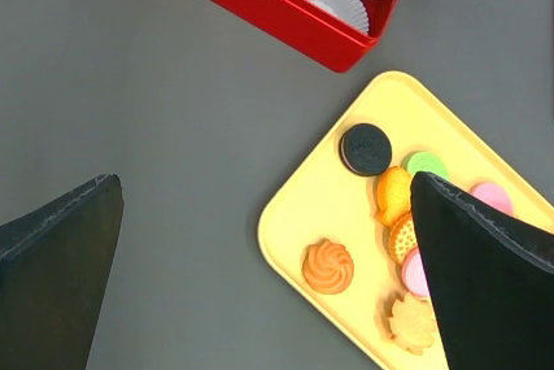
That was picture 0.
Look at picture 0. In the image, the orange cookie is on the right.
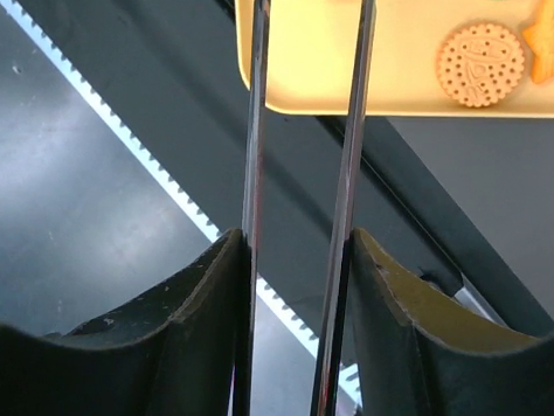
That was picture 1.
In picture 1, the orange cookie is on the right.
